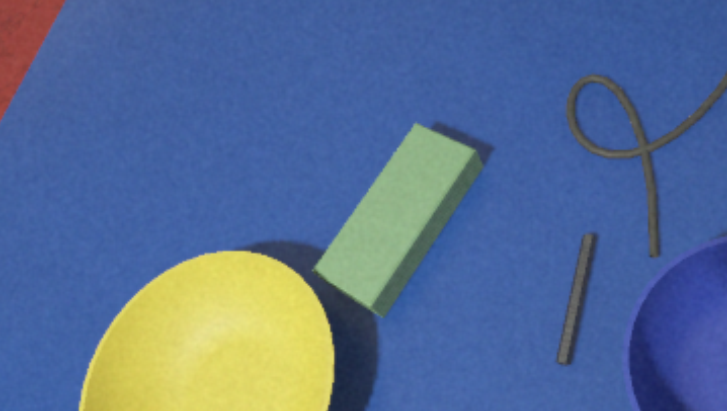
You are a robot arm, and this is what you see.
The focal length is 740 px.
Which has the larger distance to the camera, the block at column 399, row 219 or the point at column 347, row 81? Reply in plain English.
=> Between the block at column 399, row 219 and the point at column 347, row 81, the object deeper in the scene is the point at column 347, row 81.
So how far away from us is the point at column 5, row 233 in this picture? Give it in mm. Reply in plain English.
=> The range from the camera to the point at column 5, row 233 is 609 mm.
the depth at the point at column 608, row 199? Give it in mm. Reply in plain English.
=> The camera depth at the point at column 608, row 199 is 437 mm.
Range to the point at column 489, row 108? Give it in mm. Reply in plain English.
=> In this image, the depth of the point at column 489, row 108 is roughly 497 mm.
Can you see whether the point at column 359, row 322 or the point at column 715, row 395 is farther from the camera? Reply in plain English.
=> In this photo, of the point at column 359, row 322 and the point at column 715, row 395, the more distant one is the point at column 359, row 322.
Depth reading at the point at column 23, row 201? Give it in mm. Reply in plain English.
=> The point at column 23, row 201 is at a depth of 618 mm.
